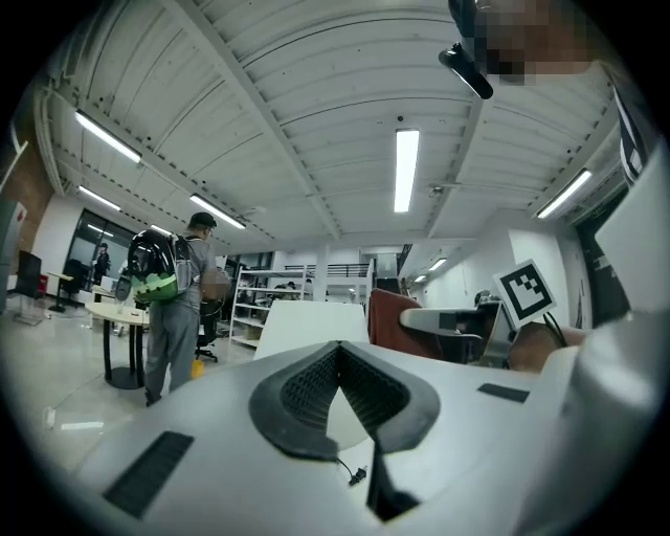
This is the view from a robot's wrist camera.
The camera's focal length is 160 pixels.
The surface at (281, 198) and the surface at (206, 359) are three hundred seven centimetres apart.
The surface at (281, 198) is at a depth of two hundred fifty-seven centimetres.
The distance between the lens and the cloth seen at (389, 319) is twenty-one centimetres.
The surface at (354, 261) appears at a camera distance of six hundred thirty-two centimetres.
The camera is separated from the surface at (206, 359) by one hundred ninety-eight centimetres.
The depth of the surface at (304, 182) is one hundred ninety-six centimetres.
